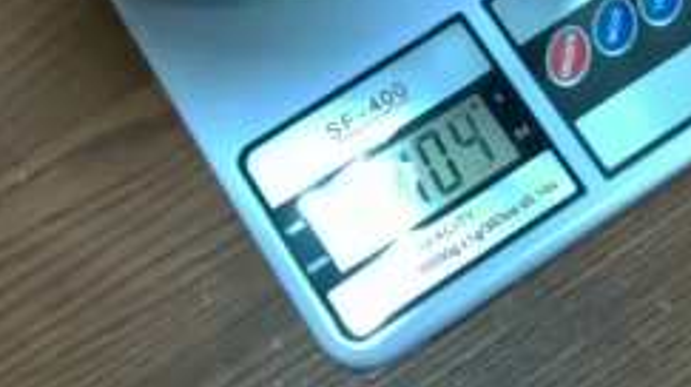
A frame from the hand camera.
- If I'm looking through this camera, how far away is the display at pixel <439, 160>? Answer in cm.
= 22.8
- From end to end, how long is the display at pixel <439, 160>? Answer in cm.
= 5.2
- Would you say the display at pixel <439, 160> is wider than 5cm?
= No
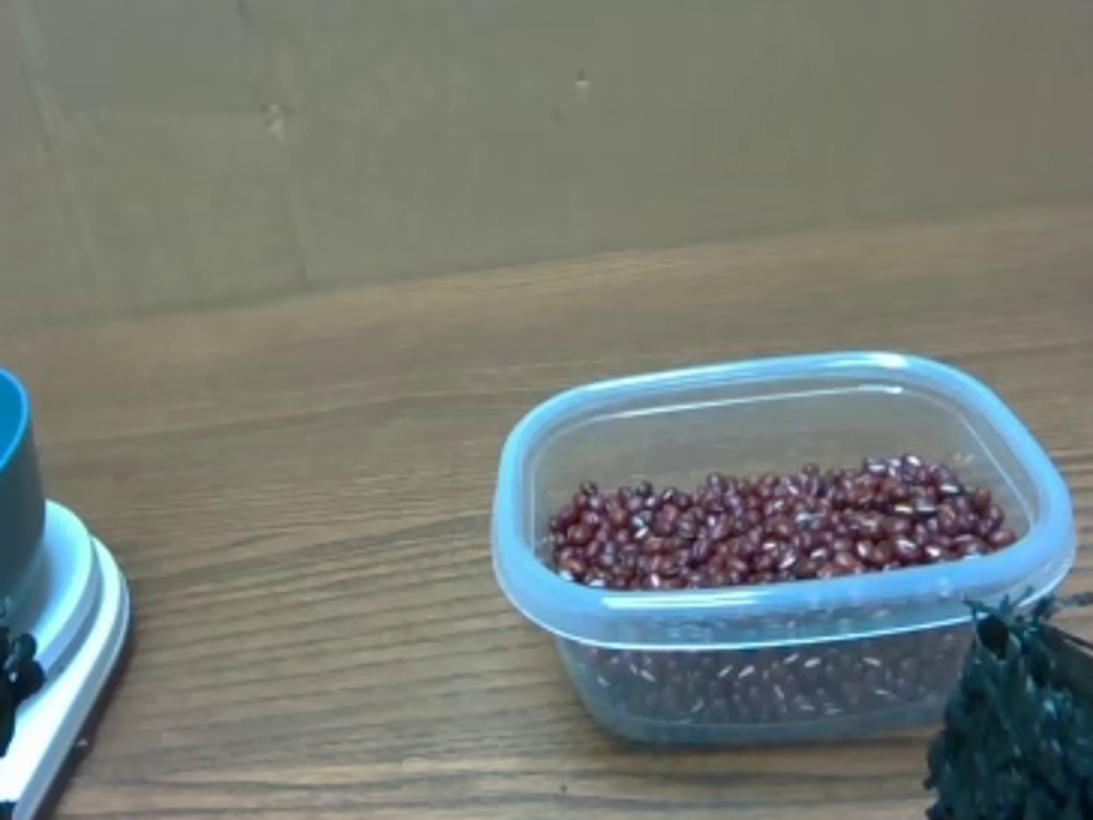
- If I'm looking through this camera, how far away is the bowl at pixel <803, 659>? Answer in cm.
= 25.7
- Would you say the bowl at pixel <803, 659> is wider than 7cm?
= Yes
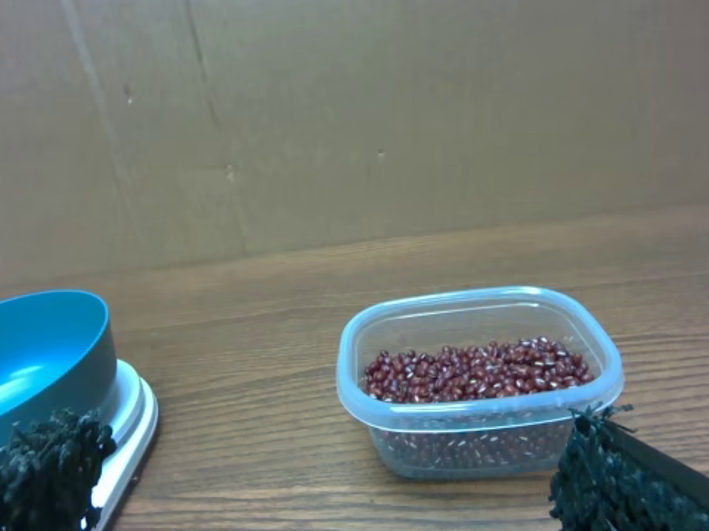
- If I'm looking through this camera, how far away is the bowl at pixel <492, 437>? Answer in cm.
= 25.7
